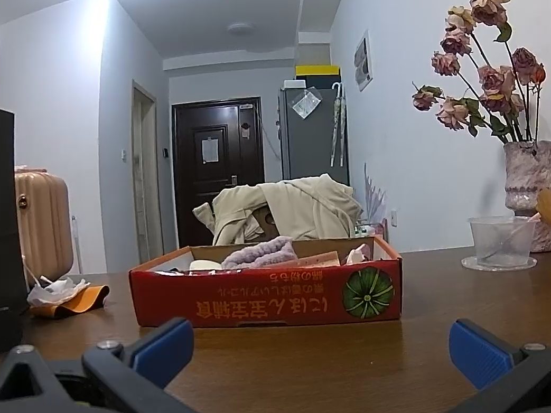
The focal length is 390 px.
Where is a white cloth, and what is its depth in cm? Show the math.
Pixel: (311, 206)
Endpoints: (195, 214), (358, 204)
Span in pixels = √((358 - 195)² + (214 - 204)²) = 163 px
Real span ≈ 60.1 cm
Depth = focal length · real span / span in pixels = 390 · 60.1 / 163 = 143.8 cm
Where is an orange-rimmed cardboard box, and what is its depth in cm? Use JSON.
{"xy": [364, 292], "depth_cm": 43.9}
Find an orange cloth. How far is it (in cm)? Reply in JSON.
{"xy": [94, 297], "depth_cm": 53.2}
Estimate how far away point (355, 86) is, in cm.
283.4
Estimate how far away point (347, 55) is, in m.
3.018
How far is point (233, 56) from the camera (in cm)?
457.5
